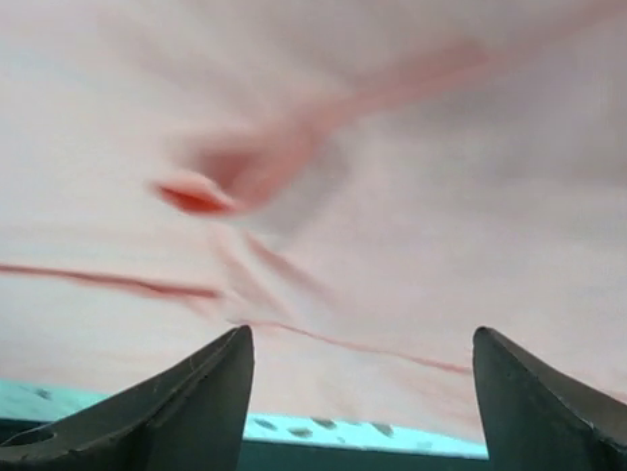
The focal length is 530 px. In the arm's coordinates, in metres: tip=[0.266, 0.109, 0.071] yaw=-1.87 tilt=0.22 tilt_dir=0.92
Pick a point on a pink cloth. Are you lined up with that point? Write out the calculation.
Pink cloth: at (372, 150)
Where the gripper would land: (402, 185)
Offset right in the image ≈ -0.012 m
Offset up in the image ≈ 0.014 m
Image right, in the arm's axes = (cos(yaw), sin(yaw)) = (cos(-1.87), sin(-1.87)) = (-0.295, -0.956)
Image up, in the arm's axes = (-sin(yaw), cos(yaw)) = (0.956, -0.295)
Move = offset right × image right + offset up × image up = -0.012 × (-0.295, -0.956) + 0.014 × (0.956, -0.295) = (0.017, 0.007) m
Target = tip + move = (0.266, 0.109) + (0.017, 0.007) = (0.283, 0.116) m
Length of the move = √(0.017² + 0.007²) = 0.018 m
Lined up (within 0.02 m)? 0.018 < 0.02, so yes
